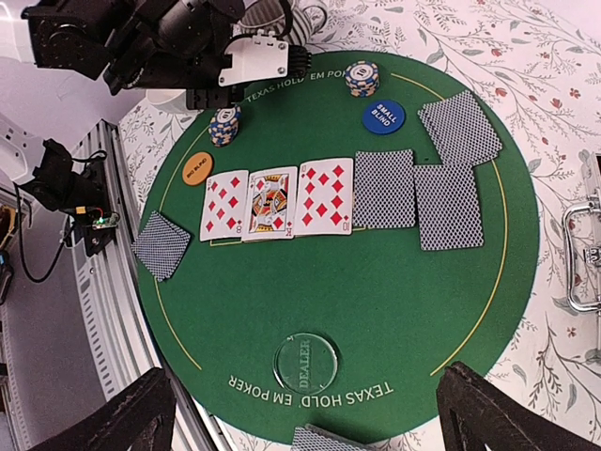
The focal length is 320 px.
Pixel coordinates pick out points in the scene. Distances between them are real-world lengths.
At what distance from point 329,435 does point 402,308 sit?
0.132m

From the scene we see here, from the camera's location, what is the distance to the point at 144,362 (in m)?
0.342

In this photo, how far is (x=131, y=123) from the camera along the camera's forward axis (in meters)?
0.519

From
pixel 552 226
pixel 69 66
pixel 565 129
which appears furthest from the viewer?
pixel 565 129

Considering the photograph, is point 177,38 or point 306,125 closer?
point 177,38

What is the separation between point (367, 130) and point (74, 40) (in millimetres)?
299

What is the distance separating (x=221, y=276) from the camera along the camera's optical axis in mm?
343

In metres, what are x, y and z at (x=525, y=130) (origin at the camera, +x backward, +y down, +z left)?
(-0.285, -0.103, -0.247)

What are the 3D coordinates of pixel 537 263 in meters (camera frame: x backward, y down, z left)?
(-0.242, 0.037, -0.219)

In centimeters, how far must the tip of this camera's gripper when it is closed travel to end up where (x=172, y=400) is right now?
4.9

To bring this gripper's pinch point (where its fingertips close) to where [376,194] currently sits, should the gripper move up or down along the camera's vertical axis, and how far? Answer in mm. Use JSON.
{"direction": "up", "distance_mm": 82}

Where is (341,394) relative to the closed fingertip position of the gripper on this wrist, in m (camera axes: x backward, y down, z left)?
(-0.169, 0.103, -0.034)

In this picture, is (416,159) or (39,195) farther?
(39,195)

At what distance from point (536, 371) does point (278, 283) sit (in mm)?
267

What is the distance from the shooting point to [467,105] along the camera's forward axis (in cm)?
30.7

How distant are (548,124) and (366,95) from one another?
22.2cm

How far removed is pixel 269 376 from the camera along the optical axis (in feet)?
0.946

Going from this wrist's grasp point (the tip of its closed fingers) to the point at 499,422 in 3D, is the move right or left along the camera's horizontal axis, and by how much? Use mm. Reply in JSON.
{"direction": "right", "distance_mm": 48}

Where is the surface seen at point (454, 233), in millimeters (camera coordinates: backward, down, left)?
(-277, 9, -142)

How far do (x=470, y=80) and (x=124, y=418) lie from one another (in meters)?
0.427

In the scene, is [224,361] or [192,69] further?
[224,361]

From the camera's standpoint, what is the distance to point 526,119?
28.7cm

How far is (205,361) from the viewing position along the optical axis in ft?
1.036

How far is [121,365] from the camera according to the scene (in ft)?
1.150

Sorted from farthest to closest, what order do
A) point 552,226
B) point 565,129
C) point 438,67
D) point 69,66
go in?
1. point 438,67
2. point 565,129
3. point 552,226
4. point 69,66

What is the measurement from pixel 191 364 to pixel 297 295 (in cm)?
14.7

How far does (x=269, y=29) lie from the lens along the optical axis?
37.2 centimetres
